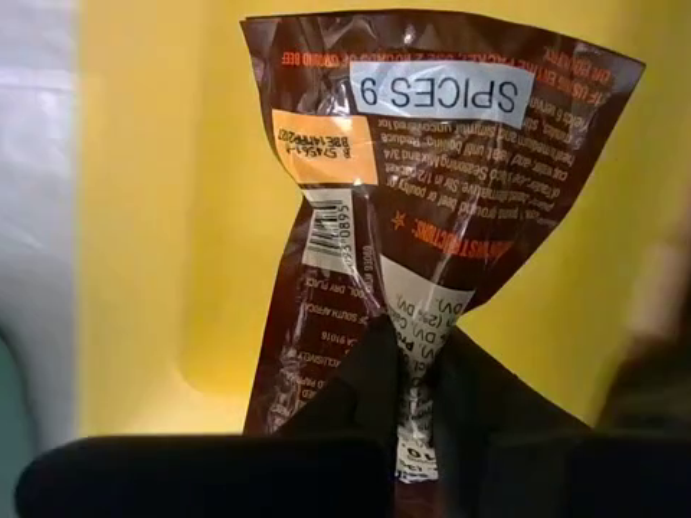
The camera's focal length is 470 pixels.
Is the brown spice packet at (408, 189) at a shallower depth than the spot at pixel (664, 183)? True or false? true
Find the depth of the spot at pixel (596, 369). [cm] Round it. Roughly 23 centimetres from the viewpoint.
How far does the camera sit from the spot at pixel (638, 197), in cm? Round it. Close to 21 centimetres.
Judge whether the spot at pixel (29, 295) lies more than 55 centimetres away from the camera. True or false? false
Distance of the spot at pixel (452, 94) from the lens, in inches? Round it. 3 inches, roughly.
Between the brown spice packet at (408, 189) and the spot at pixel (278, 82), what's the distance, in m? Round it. Somewhere around 0.03 metres.
